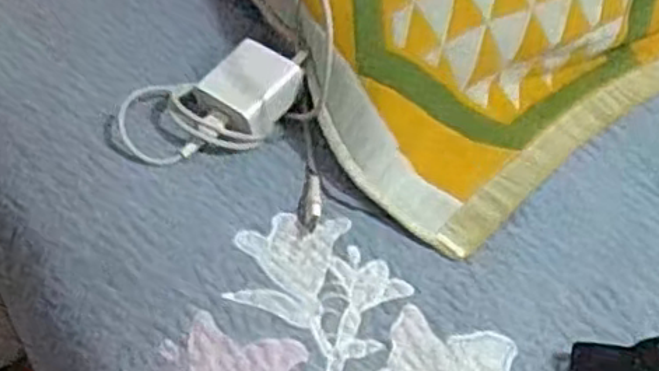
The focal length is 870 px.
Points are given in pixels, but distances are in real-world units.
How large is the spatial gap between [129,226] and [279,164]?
0.089 metres

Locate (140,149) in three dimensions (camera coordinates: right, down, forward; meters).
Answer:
(-0.101, -0.019, 0.463)

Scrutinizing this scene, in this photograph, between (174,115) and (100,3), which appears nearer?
(174,115)

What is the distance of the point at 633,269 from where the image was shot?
0.447 metres

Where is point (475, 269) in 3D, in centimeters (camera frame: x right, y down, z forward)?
(7.3, 4.2, 44.1)

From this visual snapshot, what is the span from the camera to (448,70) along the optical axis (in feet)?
1.544

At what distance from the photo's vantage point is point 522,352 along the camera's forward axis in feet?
1.365

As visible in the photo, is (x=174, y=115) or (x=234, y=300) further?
(x=174, y=115)

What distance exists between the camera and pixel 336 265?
0.435 metres

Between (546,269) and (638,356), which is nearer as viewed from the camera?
(638,356)

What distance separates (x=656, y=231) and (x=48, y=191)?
0.314 meters

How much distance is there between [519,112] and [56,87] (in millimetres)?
260

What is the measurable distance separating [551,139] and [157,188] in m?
0.218

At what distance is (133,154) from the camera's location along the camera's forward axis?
461mm

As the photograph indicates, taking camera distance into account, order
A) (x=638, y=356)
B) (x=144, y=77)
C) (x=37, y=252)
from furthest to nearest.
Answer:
(x=144, y=77), (x=37, y=252), (x=638, y=356)

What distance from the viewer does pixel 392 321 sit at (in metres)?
0.421

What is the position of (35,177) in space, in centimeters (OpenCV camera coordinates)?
(-15.3, -0.4, 44.9)

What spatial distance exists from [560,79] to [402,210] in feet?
0.456

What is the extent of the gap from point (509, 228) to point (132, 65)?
0.229 m

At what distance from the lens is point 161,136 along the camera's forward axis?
0.470 meters

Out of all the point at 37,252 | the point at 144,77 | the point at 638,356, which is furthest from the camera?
the point at 144,77

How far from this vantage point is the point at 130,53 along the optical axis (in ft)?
1.645

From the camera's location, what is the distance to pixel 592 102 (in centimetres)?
50.7
